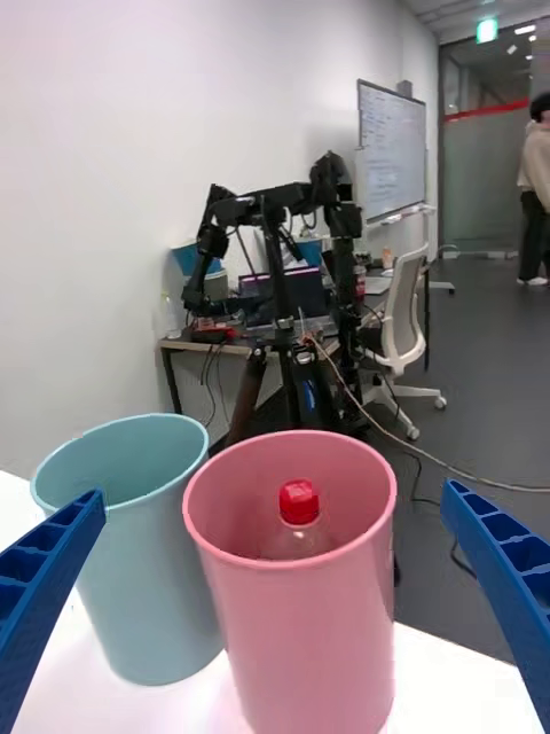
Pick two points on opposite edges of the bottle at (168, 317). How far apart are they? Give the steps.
True size ≈ 21.4 cm
Edges: (163, 291), (173, 338)
Size in the image = √((173 - 163)² + (338 - 291)²) = 48 px
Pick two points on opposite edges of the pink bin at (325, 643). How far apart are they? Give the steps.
True size ≈ 13.5 cm
Edges: (210, 582), (392, 582)
Size in the image = 392 - 210 = 182 px
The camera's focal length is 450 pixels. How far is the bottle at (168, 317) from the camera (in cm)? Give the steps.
Depth = focal length × true size / size in the image = 450 × 21.4 / 48 = 200.6 cm
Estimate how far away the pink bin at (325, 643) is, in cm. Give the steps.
Depth = focal length × true size / size in the image = 450 × 13.5 / 182 = 33.4 cm
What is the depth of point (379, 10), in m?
3.759
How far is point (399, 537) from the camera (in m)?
1.657
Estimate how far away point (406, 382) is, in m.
2.860
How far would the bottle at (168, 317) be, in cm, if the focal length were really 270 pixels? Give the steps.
Depth = focal length × true size / size in the image = 270 × 21.4 / 48 = 120.4 cm
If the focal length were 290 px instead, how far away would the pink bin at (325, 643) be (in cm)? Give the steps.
Depth = focal length × true size / size in the image = 290 × 13.5 / 182 = 21.5 cm
